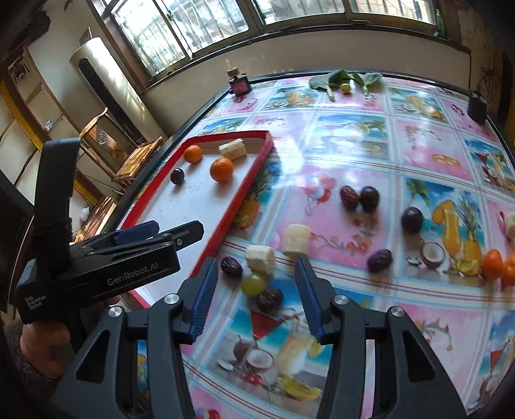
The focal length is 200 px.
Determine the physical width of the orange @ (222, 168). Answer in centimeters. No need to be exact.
3
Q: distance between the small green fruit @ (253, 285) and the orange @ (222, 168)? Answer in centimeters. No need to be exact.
17
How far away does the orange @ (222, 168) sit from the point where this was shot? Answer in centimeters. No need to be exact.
27
